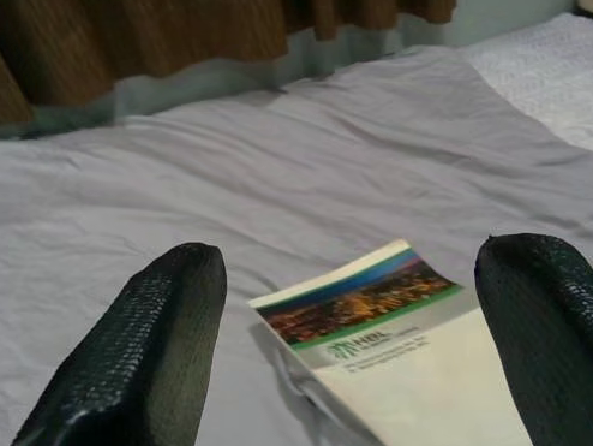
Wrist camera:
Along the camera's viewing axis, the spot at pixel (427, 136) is 789 mm out.
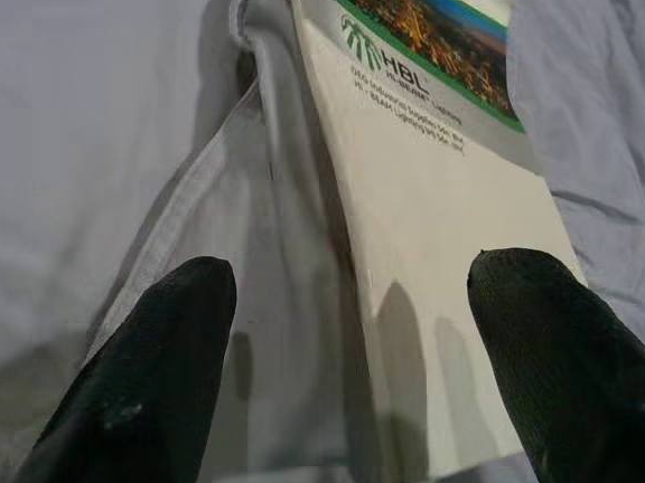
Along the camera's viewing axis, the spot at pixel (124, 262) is 155 mm out.
